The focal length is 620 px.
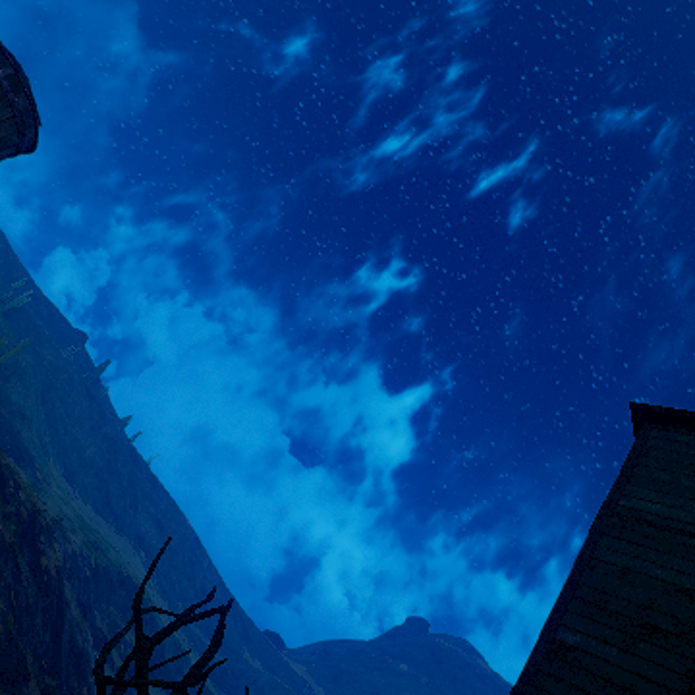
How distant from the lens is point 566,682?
724 centimetres

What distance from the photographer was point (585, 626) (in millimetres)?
7703

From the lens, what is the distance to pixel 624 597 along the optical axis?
7847 millimetres

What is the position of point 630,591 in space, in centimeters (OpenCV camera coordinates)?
(351, 304, 788)

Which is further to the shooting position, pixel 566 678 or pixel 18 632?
pixel 18 632

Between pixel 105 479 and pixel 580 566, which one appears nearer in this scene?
pixel 580 566

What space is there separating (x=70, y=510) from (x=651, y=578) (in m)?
54.5

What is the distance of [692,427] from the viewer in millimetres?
9731

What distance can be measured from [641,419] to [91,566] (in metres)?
44.4

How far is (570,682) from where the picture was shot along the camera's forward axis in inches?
284

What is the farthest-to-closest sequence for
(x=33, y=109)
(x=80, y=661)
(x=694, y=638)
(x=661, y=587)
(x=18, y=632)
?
(x=80, y=661) → (x=18, y=632) → (x=33, y=109) → (x=661, y=587) → (x=694, y=638)

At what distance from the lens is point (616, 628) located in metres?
7.56

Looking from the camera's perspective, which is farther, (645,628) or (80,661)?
(80,661)

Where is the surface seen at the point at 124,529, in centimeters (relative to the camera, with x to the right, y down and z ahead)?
(-2808, 2281, 7671)

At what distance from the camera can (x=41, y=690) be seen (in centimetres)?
2278

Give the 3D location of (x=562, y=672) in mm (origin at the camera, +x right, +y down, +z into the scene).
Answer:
(2487, 3780, 7333)

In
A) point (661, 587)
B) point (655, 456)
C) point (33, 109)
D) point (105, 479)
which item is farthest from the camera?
point (105, 479)

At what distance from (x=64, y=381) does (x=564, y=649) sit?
261 ft

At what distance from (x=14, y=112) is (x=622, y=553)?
1206cm

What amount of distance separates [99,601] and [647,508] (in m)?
46.4

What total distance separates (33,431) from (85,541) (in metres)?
13.9

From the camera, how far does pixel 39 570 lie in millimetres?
27688

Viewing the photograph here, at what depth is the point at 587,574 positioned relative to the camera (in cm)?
825
